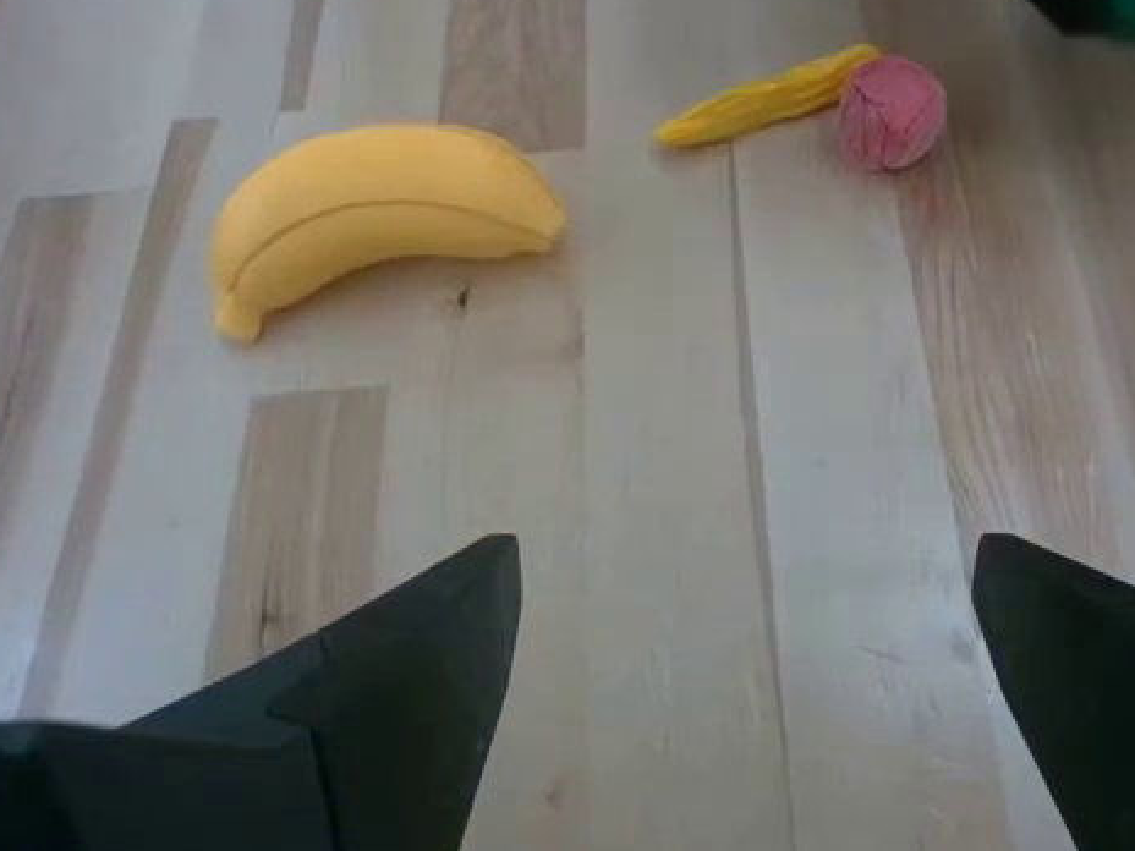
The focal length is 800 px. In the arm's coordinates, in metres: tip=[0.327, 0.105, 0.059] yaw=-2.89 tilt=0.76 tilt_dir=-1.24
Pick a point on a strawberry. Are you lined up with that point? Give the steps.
Strawberry: at (891, 111)
Going straight down, the gripper lands at: (748, 641)
Error right in the picture ~ 0.041 m
Error up in the picture ~ 0.131 m
Picture right, in the arm's axes = (cos(yaw), sin(yaw)) = (cos(-2.89), sin(-2.89)) = (-0.969, -0.249)
Picture up, in the arm's axes = (-sin(yaw), cos(yaw)) = (0.249, -0.969)
Move = error right * picture right + error up * picture up = 0.041 * (-0.969, -0.249) + 0.131 * (0.249, -0.969) = (-0.007, -0.137) m
Goal = tip + move = (0.327, 0.105) + (-0.007, -0.137) = (0.320, -0.032) m
Length of the move = sqrt((-0.007)**2 + (-0.137)**2) = 0.137 m
Lined up (within 0.02 m)? 0.137 >= 0.02, so no
